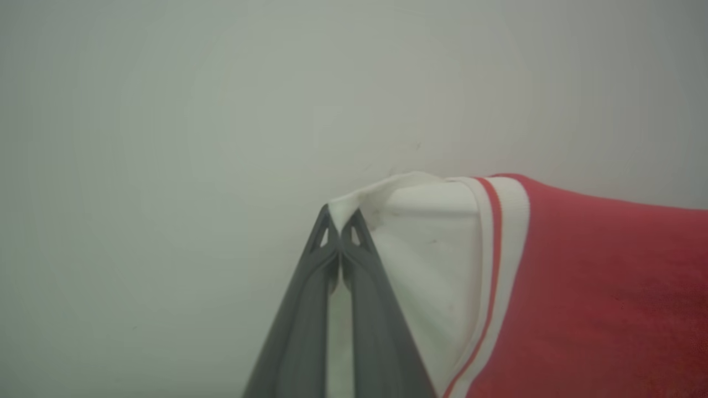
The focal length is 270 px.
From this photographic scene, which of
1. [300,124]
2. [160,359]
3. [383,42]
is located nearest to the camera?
[383,42]

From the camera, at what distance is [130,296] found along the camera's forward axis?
338 millimetres

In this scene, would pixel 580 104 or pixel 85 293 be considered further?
pixel 85 293

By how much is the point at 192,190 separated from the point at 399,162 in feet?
0.72

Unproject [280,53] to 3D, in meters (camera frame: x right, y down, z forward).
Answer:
(-0.064, -0.122, 0.238)

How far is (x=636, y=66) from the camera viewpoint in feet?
0.70

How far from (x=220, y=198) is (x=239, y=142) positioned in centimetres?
6.6

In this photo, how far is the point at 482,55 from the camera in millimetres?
224

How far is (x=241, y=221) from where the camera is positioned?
11.65 inches

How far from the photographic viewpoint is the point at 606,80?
0.740 feet

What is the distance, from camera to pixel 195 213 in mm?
295

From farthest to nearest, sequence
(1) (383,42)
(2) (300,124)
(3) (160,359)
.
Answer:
(3) (160,359) → (2) (300,124) → (1) (383,42)

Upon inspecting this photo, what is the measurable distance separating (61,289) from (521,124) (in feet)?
1.94

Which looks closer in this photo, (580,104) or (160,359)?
(580,104)

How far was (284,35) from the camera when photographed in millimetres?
230

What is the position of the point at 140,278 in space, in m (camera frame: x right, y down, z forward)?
(-0.264, 0.109, 0.329)

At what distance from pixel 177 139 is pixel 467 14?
284mm

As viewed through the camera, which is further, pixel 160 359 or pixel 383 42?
pixel 160 359

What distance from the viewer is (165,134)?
0.27 metres

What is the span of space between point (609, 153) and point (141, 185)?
1.588 feet

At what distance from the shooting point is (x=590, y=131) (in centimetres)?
25.1

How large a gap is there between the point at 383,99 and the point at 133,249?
0.33 metres

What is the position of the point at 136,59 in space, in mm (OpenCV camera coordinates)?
(-200, -122, 243)
